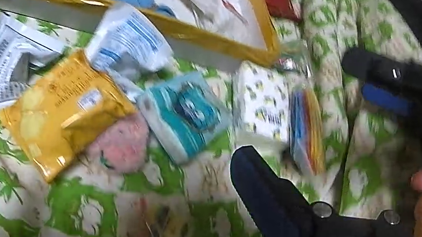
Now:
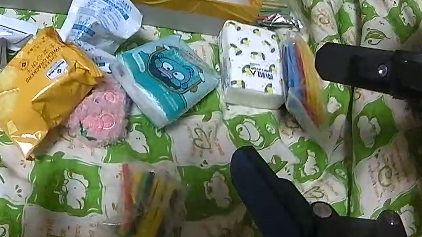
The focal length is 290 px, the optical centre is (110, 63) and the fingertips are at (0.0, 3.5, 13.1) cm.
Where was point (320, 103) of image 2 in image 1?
[320, 151]
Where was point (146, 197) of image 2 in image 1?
[159, 229]
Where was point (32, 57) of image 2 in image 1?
[63, 82]
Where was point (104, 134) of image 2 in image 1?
[124, 165]
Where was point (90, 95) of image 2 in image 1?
[115, 125]
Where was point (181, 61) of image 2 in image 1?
[202, 100]
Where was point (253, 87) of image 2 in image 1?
[263, 132]
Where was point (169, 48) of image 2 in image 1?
[193, 85]
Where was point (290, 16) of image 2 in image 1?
[300, 62]
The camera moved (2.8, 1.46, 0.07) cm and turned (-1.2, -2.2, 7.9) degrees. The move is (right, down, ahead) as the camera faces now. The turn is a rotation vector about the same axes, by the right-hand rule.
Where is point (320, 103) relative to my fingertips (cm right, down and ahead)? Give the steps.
In image 1: (320, 151)
Lens distortion: too large to triangulate
Estimated depth: about 17.4 cm
Right of the camera: about 15.8 cm
Down from the camera: about 3.1 cm
Offset = (right, down, depth) - fingertips = (15.8, 3.1, 17.4) - (0.0, 3.5, 13.1) = (15.8, -0.4, 4.3) cm
Would closing now pinch that exact spot? no
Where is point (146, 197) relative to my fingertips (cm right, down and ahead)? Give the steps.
In image 1: (159, 229)
Lens distortion: too large to triangulate
Estimated depth: about 15.4 cm
Right of the camera: about 2.1 cm
Down from the camera: about 7.8 cm
Offset = (right, down, depth) - fingertips = (2.1, 7.8, 15.4) - (0.0, 3.5, 13.1) = (2.1, 4.3, 2.3) cm
Would closing now pinch that exact spot? no
